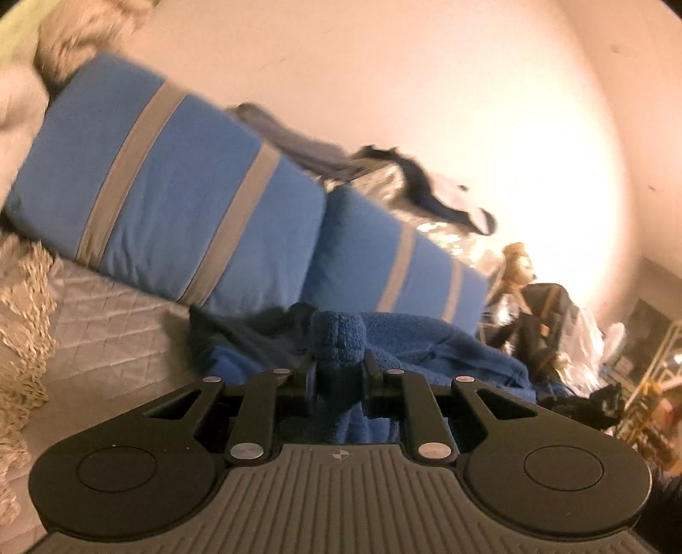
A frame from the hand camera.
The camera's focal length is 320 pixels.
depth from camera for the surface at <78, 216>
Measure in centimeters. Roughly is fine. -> approx. 32 cm
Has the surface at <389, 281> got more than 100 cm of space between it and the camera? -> no
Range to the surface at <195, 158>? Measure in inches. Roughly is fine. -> approx. 16 in
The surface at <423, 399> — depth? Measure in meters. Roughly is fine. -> approx. 0.08 m
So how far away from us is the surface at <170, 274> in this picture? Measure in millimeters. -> approx. 433 mm
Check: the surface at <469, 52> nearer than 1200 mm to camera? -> yes
